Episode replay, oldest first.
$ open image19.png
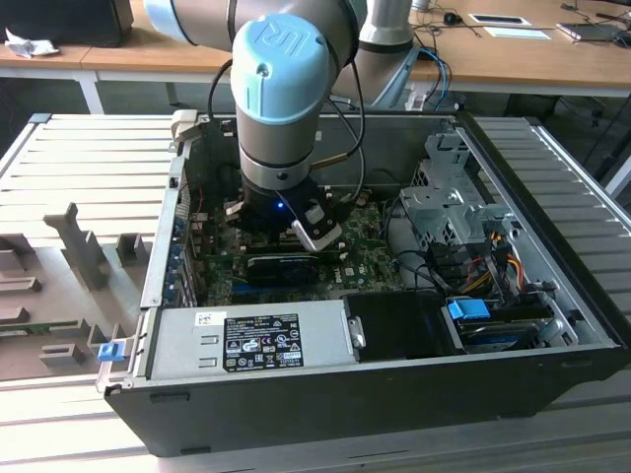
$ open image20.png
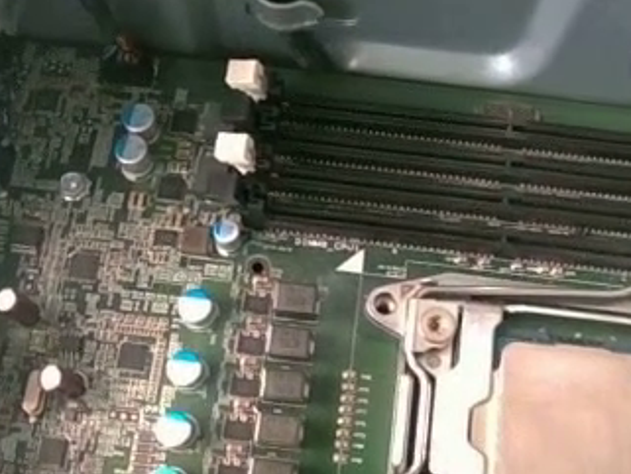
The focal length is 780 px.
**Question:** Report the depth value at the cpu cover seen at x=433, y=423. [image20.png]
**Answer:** ~7 inches

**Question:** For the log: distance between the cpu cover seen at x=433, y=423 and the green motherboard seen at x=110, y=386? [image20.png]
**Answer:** ~3 inches

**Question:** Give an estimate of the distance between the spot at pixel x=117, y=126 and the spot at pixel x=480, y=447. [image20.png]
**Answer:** ~5 inches

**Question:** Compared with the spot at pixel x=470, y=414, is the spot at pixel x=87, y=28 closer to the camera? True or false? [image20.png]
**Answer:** false

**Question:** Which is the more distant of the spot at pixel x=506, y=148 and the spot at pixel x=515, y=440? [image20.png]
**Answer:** the spot at pixel x=506, y=148

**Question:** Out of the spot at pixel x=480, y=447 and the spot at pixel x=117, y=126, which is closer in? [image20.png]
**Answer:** the spot at pixel x=480, y=447

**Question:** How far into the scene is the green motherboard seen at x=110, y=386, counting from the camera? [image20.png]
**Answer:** ~7 inches

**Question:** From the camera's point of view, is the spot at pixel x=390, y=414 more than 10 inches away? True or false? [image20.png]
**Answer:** false

